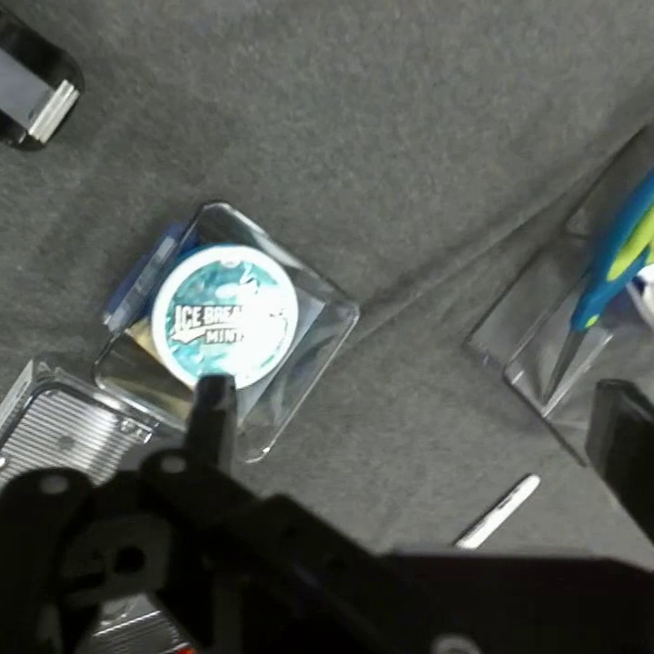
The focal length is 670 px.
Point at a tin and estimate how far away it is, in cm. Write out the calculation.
Pixel: (225, 315)
Opposite edges: (148, 315), (298, 317)
Apparent span = sqrt((298 - 148)^2 + (317 - 315)^2) = 150 px
Real span: about 7.2 cm
Distance = focal length * real span / apparent span = 670 * 7.2 / 150 = 32.2 cm
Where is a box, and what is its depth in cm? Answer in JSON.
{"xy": [293, 381], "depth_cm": 34.6}
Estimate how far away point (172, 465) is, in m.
0.114
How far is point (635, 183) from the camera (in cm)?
45.0
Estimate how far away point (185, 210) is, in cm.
36.2
